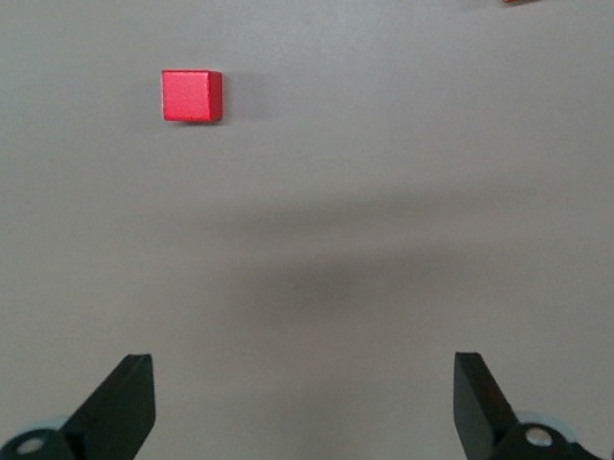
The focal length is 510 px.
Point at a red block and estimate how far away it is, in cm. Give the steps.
Pixel: (191, 91)
Opposite edges: (162, 95), (221, 95)
Apparent size = 221 - 162 = 59 px
True size ≈ 5.8 cm
Distance = focal length · true size / apparent size = 510 · 5.8 / 59 = 50.1 cm
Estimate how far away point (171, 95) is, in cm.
49.8
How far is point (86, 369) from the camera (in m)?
0.587
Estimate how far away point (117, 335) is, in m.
0.580
